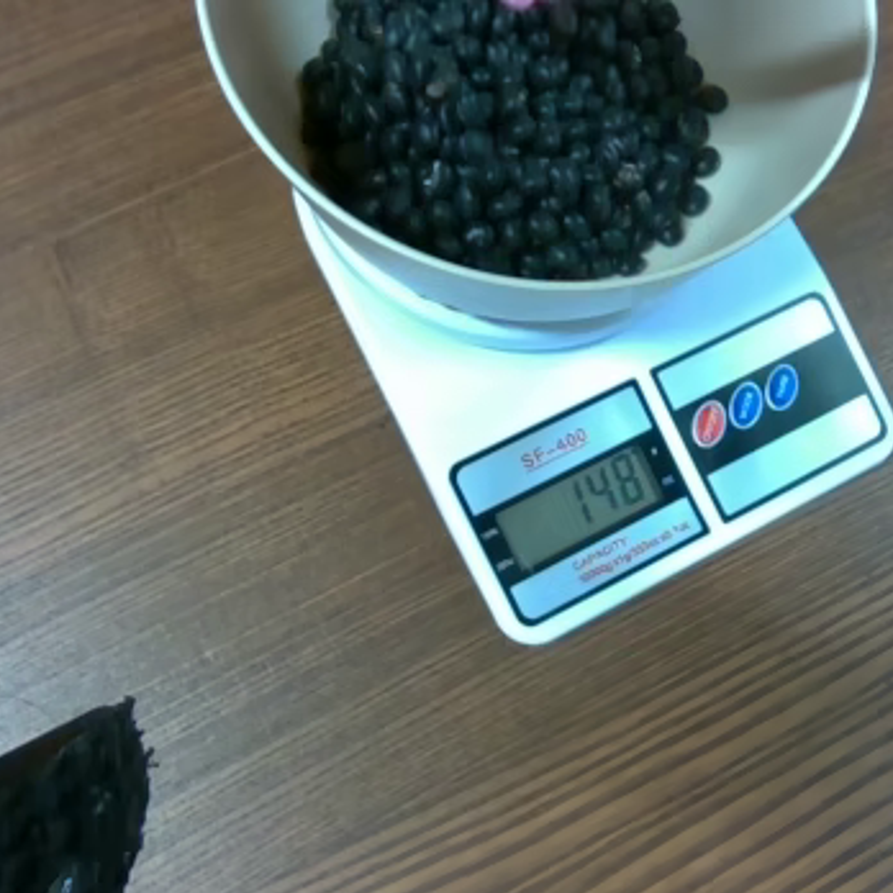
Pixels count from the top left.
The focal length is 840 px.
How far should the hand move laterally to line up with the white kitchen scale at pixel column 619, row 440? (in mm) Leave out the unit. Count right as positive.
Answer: 22
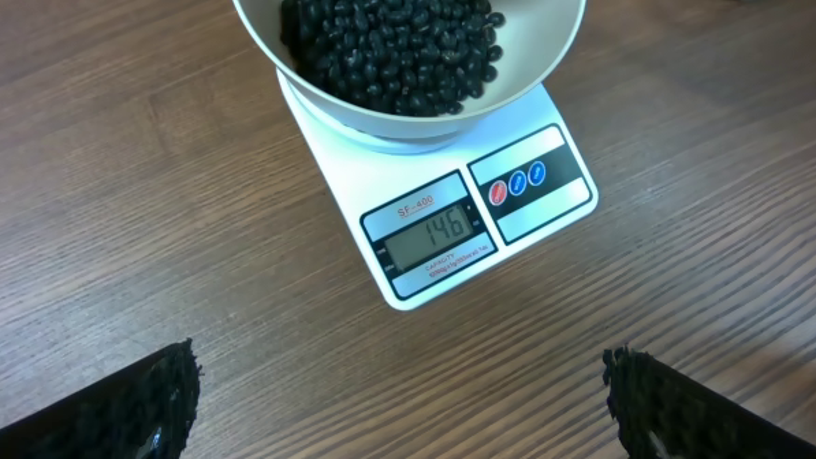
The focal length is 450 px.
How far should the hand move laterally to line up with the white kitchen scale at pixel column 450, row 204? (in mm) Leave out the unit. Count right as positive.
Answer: 22
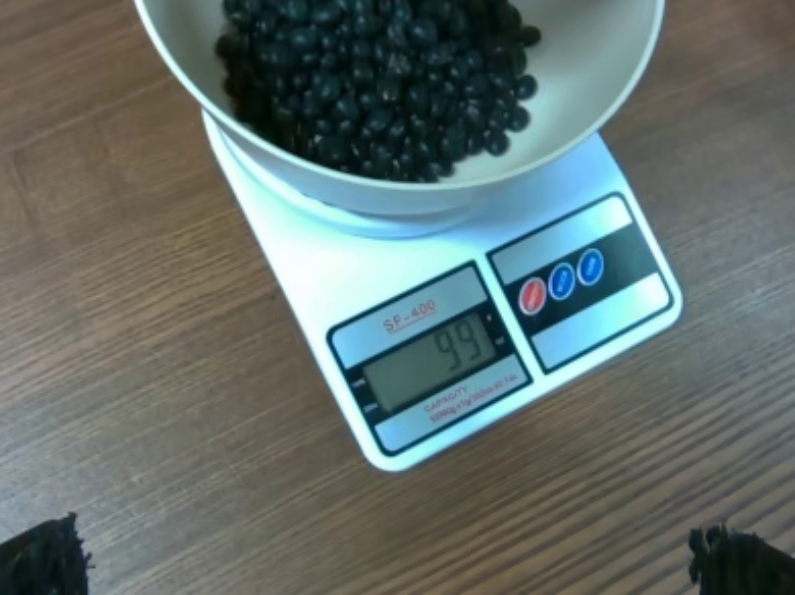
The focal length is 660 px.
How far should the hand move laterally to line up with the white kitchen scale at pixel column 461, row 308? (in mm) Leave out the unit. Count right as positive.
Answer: 22
